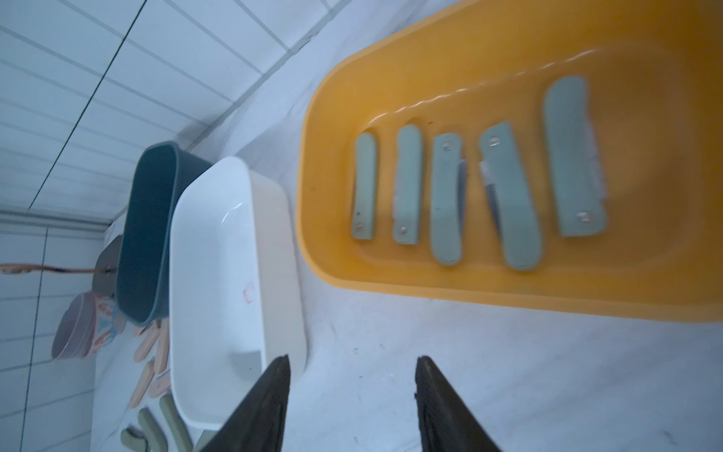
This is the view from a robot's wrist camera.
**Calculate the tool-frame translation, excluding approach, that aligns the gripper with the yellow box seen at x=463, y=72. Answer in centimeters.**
Shift 8.1cm to the right and 9.9cm up.

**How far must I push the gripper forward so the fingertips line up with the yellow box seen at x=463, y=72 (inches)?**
Roughly 6.1in ahead of the tips.

